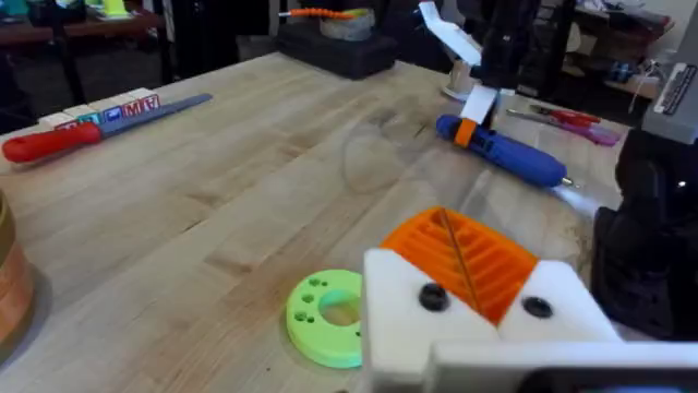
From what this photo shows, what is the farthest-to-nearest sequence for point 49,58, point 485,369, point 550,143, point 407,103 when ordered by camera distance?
point 49,58, point 407,103, point 550,143, point 485,369

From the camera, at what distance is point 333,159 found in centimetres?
56.2

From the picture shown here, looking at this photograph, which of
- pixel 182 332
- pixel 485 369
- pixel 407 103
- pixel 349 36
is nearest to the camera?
pixel 485 369

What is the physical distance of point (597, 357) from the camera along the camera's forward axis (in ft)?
0.270

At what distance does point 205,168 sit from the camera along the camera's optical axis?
1.663 ft

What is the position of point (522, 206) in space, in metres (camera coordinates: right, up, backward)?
(0.233, -0.008, -0.522)

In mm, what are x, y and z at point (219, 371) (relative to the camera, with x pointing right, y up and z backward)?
(-93, -126, -294)

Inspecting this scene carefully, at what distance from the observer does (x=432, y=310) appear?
106 mm

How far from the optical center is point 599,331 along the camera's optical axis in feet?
0.334

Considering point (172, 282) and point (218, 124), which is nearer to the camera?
point (172, 282)

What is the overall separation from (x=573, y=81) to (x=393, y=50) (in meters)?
1.364

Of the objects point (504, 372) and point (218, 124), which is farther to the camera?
point (218, 124)

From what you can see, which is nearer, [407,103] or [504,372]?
[504,372]

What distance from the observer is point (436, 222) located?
154 millimetres

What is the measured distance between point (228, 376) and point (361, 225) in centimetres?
21.6

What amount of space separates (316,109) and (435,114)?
223 millimetres

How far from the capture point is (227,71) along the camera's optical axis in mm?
791

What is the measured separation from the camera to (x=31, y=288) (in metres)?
0.299

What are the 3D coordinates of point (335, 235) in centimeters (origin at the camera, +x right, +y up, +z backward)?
(-1.2, -3.8, -43.3)

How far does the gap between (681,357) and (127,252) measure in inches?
15.93

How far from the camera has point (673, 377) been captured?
8.1 cm

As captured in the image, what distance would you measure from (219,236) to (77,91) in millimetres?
551

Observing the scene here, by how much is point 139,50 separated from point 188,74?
3.137ft
